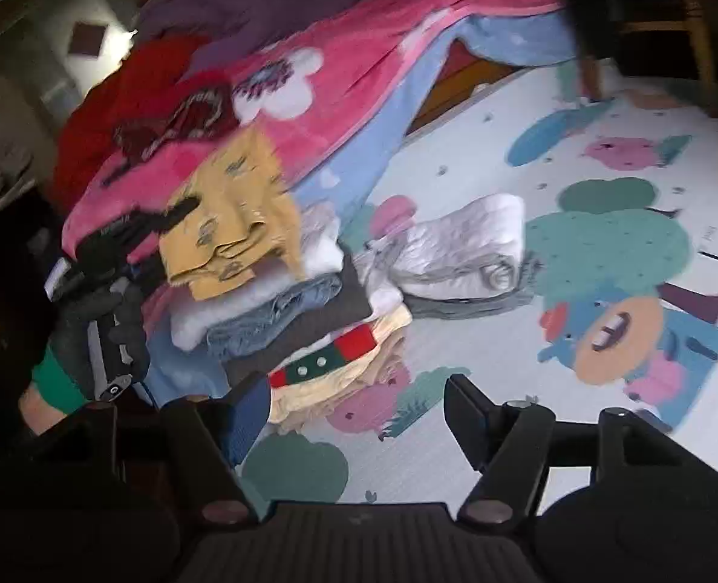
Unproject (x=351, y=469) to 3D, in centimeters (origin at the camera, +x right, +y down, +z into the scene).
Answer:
(-1.1, 25.1, 60.3)

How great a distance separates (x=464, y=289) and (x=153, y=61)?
99.1cm

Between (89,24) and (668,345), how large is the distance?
4.314 meters

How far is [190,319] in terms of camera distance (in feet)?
2.000

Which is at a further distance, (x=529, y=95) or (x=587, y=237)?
(x=529, y=95)

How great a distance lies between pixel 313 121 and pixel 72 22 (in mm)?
3729

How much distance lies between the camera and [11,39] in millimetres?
2610

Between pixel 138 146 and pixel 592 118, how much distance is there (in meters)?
1.060

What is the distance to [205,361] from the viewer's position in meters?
0.807

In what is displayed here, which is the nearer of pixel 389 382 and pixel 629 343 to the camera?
pixel 629 343

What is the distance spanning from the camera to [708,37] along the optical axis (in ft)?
2.130

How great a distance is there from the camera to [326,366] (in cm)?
67.4

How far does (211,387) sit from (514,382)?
555 millimetres

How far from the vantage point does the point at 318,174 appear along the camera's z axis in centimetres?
84.3

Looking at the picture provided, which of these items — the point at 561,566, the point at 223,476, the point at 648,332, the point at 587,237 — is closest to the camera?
the point at 561,566

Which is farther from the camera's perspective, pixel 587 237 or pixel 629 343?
pixel 587 237

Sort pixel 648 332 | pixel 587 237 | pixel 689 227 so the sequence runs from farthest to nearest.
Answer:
pixel 587 237, pixel 689 227, pixel 648 332

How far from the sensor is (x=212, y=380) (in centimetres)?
82.2

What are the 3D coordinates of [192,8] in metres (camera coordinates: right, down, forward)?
(-0.516, -0.875, 1.129)

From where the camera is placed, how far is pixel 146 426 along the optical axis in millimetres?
83

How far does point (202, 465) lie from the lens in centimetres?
7.0

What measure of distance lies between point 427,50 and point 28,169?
301.4 cm

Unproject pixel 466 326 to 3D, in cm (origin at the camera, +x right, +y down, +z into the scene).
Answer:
(17.2, 5.6, 70.6)
